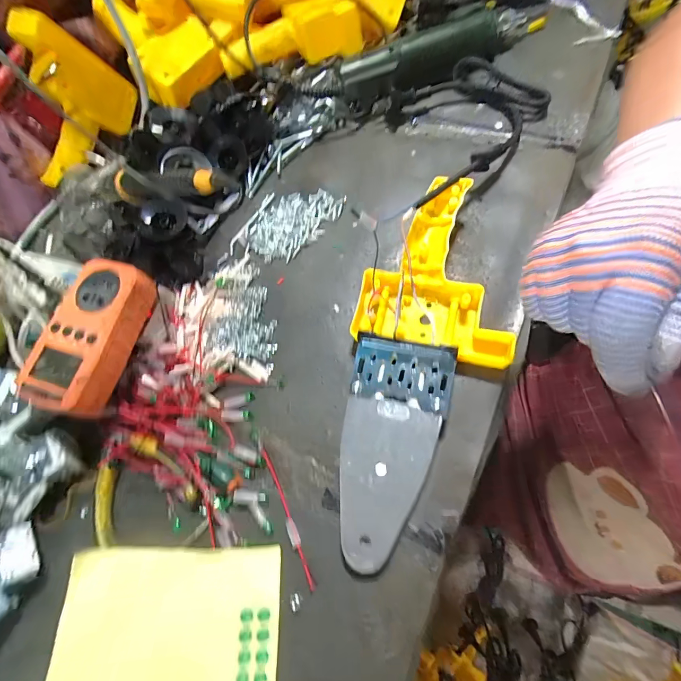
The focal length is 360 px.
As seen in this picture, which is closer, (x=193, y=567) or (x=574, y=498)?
(x=193, y=567)

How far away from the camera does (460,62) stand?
403mm

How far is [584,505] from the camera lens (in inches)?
12.79

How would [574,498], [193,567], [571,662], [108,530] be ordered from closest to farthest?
[193,567] → [108,530] → [574,498] → [571,662]

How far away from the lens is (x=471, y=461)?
275 mm

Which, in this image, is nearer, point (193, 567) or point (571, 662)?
point (193, 567)

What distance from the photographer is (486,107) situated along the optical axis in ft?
1.28

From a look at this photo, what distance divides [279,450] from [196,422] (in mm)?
77

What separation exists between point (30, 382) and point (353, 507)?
274 millimetres

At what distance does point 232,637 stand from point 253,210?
37.8 cm

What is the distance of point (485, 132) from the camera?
1.246 ft

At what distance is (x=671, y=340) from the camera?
6.45 inches

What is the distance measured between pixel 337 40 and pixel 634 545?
607 millimetres

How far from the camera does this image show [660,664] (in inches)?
30.03

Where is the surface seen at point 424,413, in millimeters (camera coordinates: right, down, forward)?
(62, 54, 270)

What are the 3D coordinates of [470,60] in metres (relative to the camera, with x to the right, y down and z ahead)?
(0.145, -0.313, 0.407)

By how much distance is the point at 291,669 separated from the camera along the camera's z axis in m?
0.25

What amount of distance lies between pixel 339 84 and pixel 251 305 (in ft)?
0.86

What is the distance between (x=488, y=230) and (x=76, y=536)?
45.7 cm

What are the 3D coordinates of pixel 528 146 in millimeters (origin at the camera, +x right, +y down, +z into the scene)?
(191, -197, 370)

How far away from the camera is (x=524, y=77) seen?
1.307 ft

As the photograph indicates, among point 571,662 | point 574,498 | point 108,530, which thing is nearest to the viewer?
point 108,530
